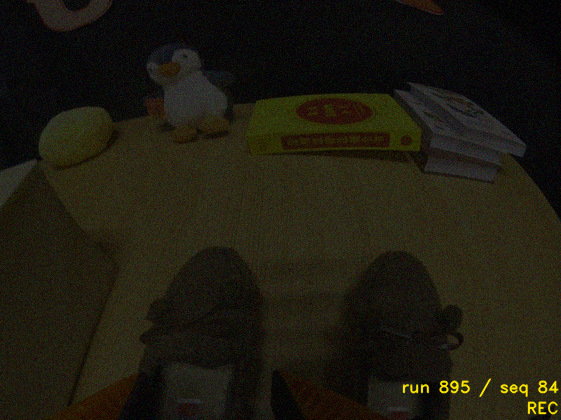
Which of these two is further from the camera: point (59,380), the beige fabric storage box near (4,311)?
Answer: Point (59,380), it's more distant.
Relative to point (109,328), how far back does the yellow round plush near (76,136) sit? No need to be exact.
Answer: The yellow round plush near (76,136) is 21 cm farther back.
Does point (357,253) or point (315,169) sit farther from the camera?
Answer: Point (315,169), it's more distant.
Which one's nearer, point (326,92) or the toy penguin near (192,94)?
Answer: Going with the toy penguin near (192,94).
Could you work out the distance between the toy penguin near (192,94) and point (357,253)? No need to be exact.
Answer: They're about 41 cm apart.
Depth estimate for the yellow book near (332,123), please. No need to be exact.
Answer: Roughly 42 cm.
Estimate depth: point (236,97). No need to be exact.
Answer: It's roughly 69 cm from the lens.
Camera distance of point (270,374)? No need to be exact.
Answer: Point (270,374) sits about 20 cm away.
